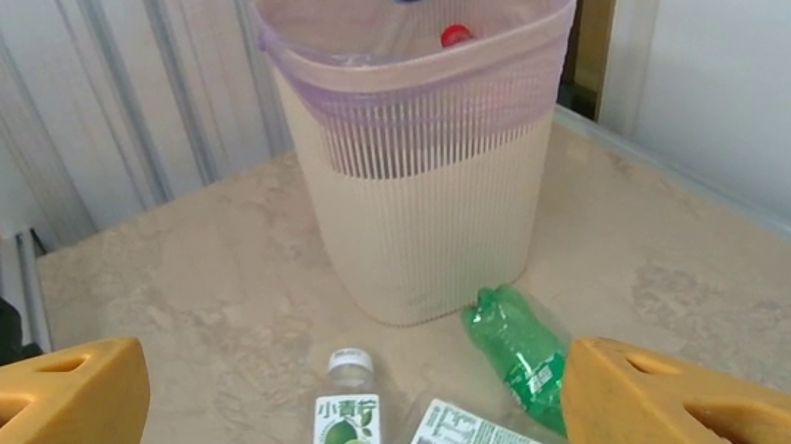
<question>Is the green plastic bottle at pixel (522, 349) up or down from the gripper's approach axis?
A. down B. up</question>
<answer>A.</answer>
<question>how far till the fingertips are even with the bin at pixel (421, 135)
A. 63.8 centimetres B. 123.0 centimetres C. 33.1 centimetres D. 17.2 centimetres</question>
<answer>C.</answer>
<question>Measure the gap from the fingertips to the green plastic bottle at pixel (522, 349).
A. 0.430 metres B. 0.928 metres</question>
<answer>A.</answer>
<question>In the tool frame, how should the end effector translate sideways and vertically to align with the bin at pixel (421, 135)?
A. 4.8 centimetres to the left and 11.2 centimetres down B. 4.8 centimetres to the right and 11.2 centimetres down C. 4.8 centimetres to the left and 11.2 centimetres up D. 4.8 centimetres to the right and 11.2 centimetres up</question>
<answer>B.</answer>
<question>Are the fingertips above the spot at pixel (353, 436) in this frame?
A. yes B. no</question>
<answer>A.</answer>
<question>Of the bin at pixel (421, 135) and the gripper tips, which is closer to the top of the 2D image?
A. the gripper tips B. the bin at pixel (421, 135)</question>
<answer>B.</answer>
